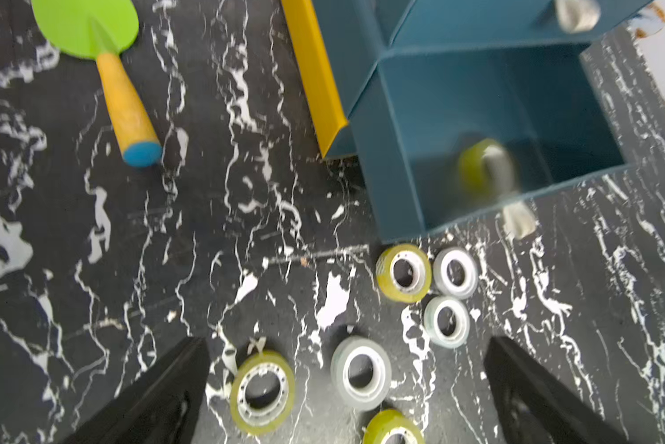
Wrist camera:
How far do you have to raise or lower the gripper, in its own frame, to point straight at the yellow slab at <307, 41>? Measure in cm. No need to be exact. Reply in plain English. For the arm to point straight at the yellow slab at <307, 41>, its up/down shift in the gripper's frame is 7 centimetres up.
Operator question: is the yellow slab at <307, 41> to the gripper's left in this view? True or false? True.
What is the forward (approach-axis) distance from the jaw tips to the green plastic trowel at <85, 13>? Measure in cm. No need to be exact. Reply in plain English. The forward distance from the fingertips along the tool axis to the green plastic trowel at <85, 13> is 23 centimetres.
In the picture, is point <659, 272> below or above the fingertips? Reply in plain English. Point <659, 272> appears above the fingertips in the picture.
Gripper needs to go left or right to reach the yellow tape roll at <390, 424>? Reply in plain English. With respect to the fingers, the yellow tape roll at <390, 424> is located on the right.
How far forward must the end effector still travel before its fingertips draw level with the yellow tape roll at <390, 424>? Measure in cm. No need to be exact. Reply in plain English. In the pointing direction, the distance still to close between the jaws and the yellow tape roll at <390, 424> is 7 centimetres.
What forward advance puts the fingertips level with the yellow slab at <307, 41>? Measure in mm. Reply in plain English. Counting only the direction the gripper points, the yellow slab at <307, 41> is ahead of the jaw tips by 219 millimetres.
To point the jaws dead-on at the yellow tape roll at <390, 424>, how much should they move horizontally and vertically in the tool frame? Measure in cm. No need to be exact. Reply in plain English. To center the yellow tape roll at <390, 424> on the tool axis, the gripper moves 3 centimetres to the right and 17 centimetres down.
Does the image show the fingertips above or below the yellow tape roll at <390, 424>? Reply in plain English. In the image, the fingertips are above the yellow tape roll at <390, 424>.
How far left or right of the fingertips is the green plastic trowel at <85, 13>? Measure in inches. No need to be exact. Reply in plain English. The lateral move that lines the hand up with the green plastic trowel at <85, 13> is 9 inches to the left.
